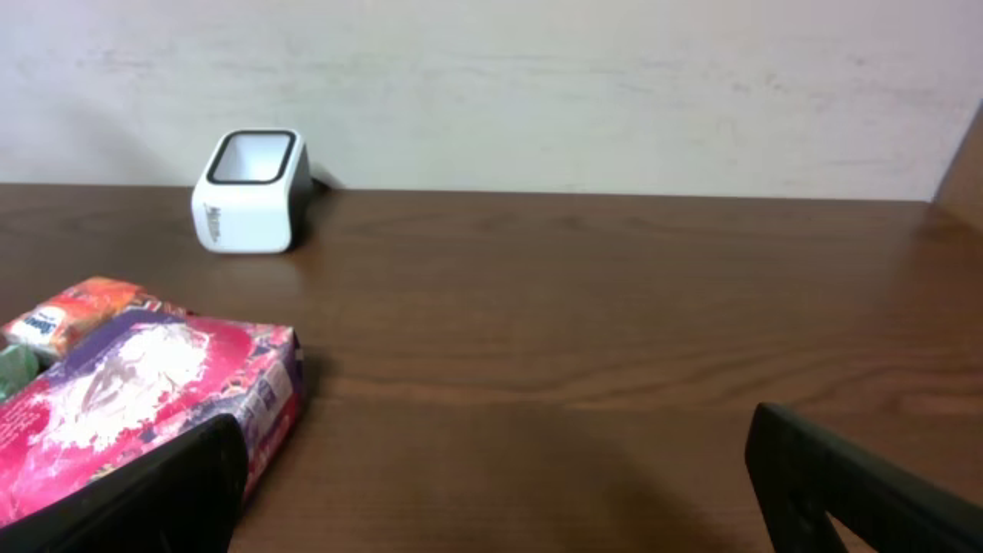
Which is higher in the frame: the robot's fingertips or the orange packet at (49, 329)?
The orange packet at (49, 329).

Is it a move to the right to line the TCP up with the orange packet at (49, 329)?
No.

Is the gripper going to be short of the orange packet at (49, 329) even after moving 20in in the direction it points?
No.

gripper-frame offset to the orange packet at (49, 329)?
Left 11.3in / down 3.8in / forward 8.1in.

